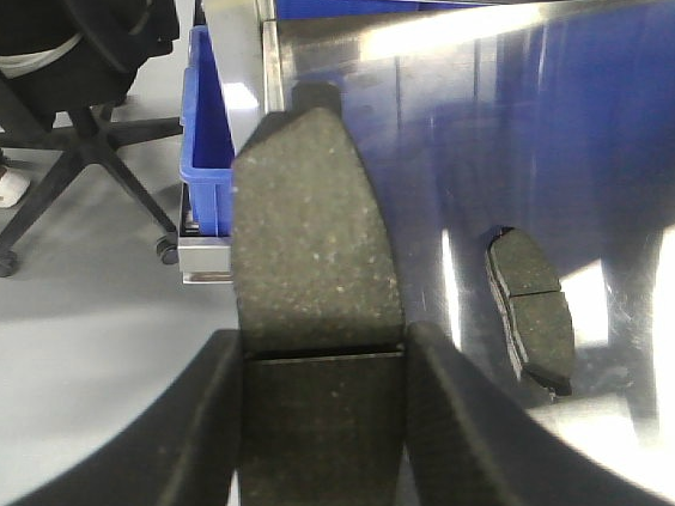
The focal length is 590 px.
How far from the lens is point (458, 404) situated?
0.287ft

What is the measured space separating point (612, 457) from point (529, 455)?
0.947 ft

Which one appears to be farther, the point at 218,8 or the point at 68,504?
the point at 218,8

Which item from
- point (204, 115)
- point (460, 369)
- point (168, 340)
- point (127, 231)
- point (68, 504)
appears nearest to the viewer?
point (68, 504)

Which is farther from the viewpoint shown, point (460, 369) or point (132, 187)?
point (132, 187)

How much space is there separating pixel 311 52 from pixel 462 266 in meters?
0.25

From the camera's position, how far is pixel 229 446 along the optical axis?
0.335 ft

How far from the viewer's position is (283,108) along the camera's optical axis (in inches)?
19.41

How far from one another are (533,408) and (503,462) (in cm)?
28.9

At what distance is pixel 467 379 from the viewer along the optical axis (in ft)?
0.31

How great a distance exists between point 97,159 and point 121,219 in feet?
0.51

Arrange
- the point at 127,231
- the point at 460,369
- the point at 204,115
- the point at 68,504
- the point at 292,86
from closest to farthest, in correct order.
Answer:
the point at 68,504, the point at 460,369, the point at 292,86, the point at 204,115, the point at 127,231

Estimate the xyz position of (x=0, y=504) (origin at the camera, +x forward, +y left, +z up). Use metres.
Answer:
(1.046, 0.587, -0.437)

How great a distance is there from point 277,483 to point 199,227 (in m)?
0.81

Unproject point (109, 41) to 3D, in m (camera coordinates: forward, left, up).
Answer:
(0.932, 0.368, 0.342)

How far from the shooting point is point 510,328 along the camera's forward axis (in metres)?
0.36

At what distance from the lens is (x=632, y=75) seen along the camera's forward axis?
502 millimetres

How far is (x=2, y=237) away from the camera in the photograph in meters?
1.25

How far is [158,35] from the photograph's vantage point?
41.97 inches

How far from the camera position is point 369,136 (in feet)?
1.50

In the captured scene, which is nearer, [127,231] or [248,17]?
[248,17]

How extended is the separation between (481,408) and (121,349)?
1.21 metres

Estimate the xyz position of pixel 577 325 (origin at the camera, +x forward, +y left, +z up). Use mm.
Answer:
(364, -144, -44)
